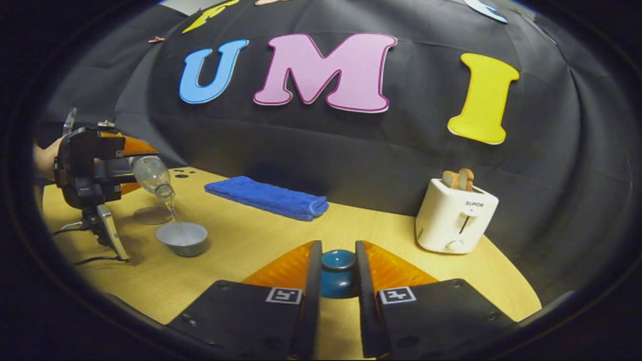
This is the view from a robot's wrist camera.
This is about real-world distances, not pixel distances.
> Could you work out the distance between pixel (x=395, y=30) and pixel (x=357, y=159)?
about 0.445 m
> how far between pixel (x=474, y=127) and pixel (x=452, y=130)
about 0.067 m
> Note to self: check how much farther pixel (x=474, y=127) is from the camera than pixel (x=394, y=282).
about 0.315 m
